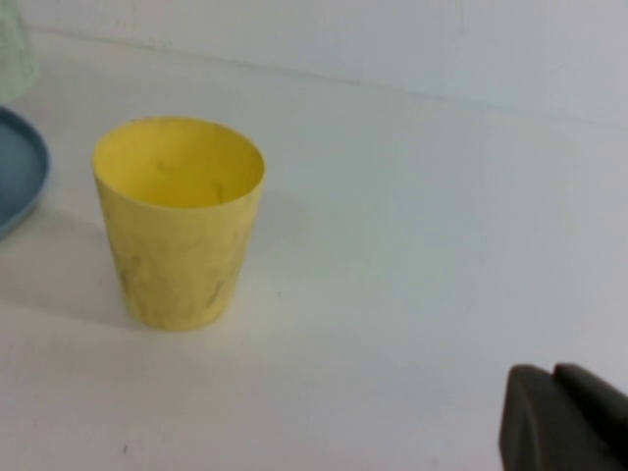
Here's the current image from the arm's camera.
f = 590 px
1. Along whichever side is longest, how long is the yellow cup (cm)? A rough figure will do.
11 centimetres.
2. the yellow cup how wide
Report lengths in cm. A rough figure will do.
7 centimetres.
